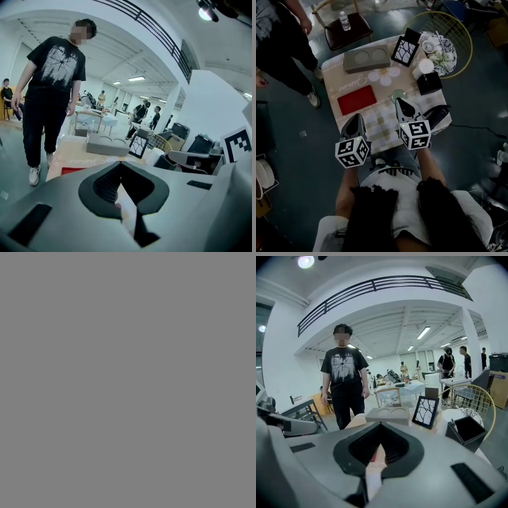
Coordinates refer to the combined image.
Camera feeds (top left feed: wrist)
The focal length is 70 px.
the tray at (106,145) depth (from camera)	0.37 metres.
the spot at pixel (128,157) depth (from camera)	0.44 metres.
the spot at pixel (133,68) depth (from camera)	2.65 metres.
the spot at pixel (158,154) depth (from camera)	0.38 metres.
